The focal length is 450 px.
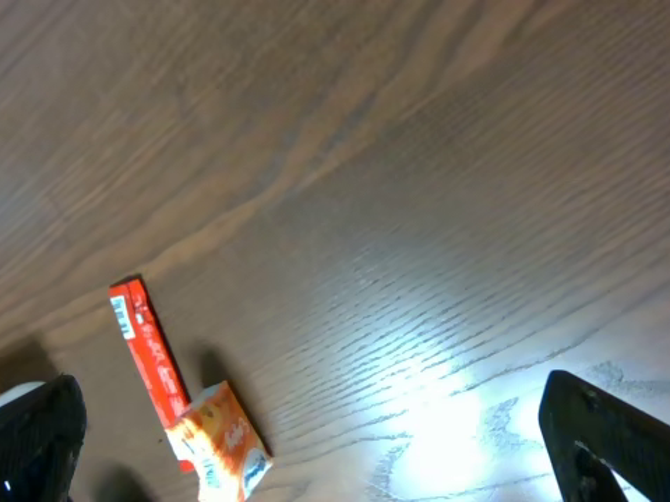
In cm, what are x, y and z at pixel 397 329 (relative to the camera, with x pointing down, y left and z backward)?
(5.0, -3.9, -29.4)

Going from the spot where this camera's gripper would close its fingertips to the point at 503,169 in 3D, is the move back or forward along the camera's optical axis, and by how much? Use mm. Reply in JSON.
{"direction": "forward", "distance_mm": 163}

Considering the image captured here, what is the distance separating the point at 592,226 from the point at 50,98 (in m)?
0.364

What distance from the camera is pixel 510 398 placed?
11.33 inches

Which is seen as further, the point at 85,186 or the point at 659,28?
the point at 85,186

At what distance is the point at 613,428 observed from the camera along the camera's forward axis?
7.7 centimetres

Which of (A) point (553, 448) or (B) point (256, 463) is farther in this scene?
(B) point (256, 463)

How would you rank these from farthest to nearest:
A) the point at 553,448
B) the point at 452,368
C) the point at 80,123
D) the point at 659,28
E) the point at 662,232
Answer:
1. the point at 80,123
2. the point at 452,368
3. the point at 662,232
4. the point at 659,28
5. the point at 553,448

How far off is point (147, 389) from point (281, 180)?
0.673ft

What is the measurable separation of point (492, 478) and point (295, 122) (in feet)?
0.864

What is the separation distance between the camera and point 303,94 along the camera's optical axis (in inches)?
10.72

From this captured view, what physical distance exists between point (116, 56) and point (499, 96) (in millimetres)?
245

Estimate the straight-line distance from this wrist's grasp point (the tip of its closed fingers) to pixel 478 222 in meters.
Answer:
0.201

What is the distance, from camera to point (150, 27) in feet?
0.932

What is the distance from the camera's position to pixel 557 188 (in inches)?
10.01

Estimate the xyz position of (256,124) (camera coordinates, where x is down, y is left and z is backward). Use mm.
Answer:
(-80, 50, -283)

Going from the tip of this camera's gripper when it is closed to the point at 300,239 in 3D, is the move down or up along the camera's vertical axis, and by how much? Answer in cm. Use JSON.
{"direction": "up", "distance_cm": 4.2}

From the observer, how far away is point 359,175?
10.87 inches

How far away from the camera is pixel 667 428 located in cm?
7.2

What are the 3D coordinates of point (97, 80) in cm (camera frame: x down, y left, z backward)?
(-11.9, 16.5, -30.1)

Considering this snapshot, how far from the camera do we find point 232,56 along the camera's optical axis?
27.6 cm

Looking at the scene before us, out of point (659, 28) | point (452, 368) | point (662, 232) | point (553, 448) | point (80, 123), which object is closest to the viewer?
point (553, 448)

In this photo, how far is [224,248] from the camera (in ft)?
1.011

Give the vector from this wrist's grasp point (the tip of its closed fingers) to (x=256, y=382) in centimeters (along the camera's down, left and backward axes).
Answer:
(6.2, 5.1, -23.3)

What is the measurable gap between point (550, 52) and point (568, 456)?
0.218m

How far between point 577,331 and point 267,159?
211mm

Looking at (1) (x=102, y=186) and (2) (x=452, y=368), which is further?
(1) (x=102, y=186)
